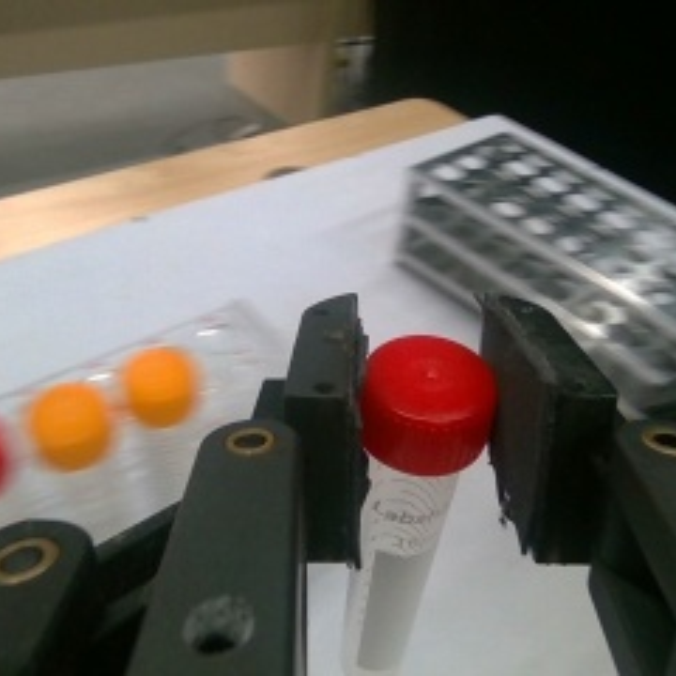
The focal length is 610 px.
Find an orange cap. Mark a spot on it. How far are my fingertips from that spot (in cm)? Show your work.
Where the fingertips would meet: pixel (411, 349), depth ≈ 11.2 cm
Orange cap: pixel (161, 376), depth ≈ 16.2 cm
Forward = object depth − fingertip depth = 16.2 − 11.2 = 5.0 cm
Right of the fingertips ≈ -6.2 cm
Down from the fingertips ≈ 0.8 cm
Distance = √(forward² + right² + down²) = √(5.0² + (-6.2)² + 0.8²) = 8.0 cm
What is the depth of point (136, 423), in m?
0.164
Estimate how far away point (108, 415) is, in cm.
15.5
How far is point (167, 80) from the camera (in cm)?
226.8
